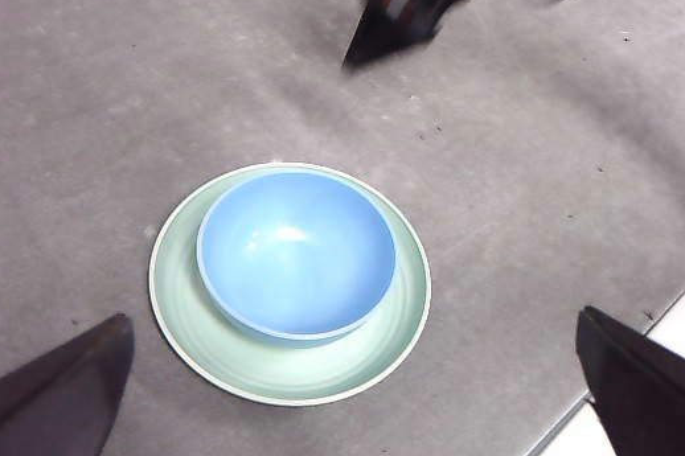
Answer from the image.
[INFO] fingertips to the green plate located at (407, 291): 339 millimetres
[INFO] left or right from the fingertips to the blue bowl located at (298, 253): Left
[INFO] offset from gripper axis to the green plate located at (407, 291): Right 37 millimetres, down 166 millimetres
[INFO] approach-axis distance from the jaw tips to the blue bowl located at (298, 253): 310 millimetres
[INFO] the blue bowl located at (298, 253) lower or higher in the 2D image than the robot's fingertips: Higher
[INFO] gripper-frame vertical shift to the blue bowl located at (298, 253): Down 142 millimetres
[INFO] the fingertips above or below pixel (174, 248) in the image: Below
